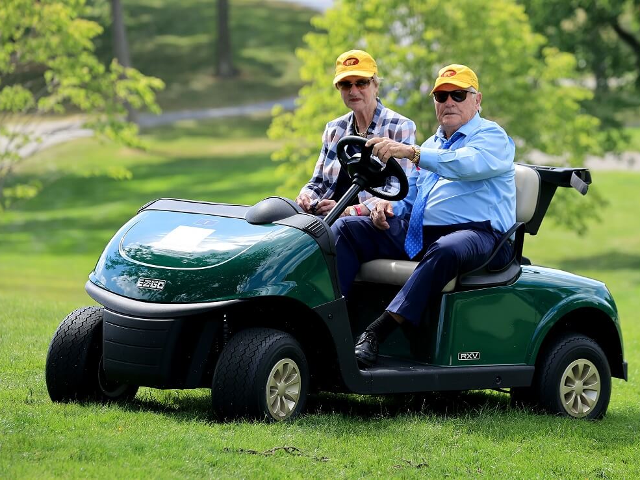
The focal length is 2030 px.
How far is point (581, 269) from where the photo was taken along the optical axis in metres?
41.4

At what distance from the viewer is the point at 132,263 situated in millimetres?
9584

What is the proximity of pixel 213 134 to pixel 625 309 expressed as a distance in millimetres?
45745

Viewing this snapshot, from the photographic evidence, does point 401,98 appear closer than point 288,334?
No

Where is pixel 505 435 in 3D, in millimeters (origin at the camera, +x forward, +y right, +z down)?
(10049, 919, 967)

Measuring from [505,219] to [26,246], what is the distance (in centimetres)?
3681

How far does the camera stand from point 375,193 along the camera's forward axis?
421 inches

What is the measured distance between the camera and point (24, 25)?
2859 centimetres

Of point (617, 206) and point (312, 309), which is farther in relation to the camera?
point (617, 206)

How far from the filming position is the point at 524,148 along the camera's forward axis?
3698cm

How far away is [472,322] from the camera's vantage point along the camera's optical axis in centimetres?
1070

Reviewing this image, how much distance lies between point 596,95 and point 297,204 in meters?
38.2

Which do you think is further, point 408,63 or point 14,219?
point 14,219

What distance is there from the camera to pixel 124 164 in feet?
214

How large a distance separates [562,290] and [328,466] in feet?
10.5

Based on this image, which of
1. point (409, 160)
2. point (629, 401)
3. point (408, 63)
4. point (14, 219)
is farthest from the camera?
point (14, 219)

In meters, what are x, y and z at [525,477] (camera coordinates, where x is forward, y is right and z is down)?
(8.90, 0.90, 1.04)

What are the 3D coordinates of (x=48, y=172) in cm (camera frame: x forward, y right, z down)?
(6010, -803, -200)

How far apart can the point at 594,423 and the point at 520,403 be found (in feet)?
1.65

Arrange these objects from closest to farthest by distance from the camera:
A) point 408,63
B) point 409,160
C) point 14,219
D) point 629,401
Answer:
point 409,160 → point 629,401 → point 408,63 → point 14,219

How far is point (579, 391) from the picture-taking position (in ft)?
37.7

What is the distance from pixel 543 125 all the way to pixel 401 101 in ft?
12.2

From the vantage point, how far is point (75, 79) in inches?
1133
